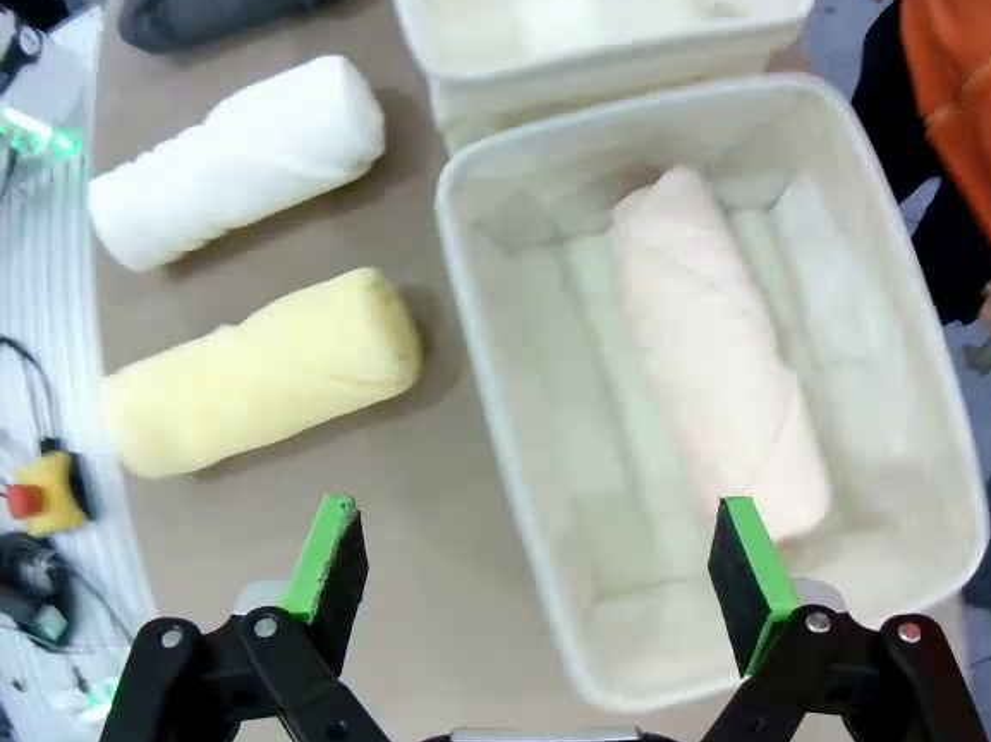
Question: Can you tell how far the pale pink towel at (730, 397) is from the camera in cm? Format: JSON
Answer: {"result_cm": 32.3}

Question: Does a 10 centimeters opening suffice to grasp the pale pink towel at (730, 397) across its width? Format: JSON
Answer: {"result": true}

Question: Estimate the actual length of the pale pink towel at (730, 397). Report lengths in cm. Format: JSON
Answer: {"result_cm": 20.7}

